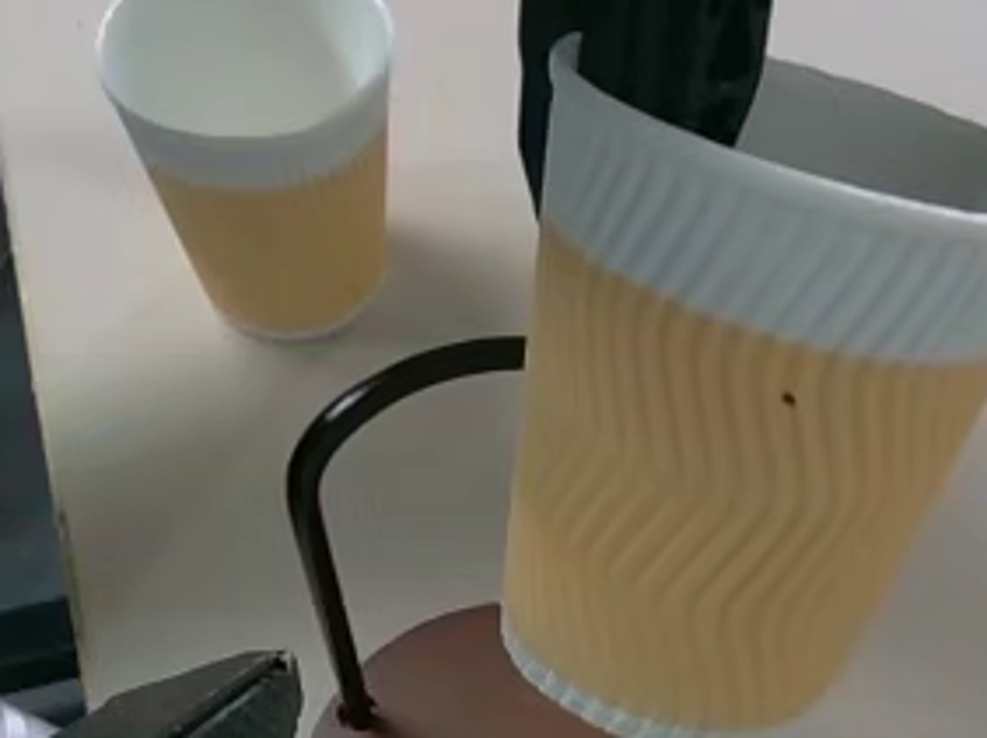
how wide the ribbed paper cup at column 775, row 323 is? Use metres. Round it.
0.06 m.
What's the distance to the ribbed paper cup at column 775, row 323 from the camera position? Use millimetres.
161 mm.
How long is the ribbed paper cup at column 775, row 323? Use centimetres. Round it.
10 cm.
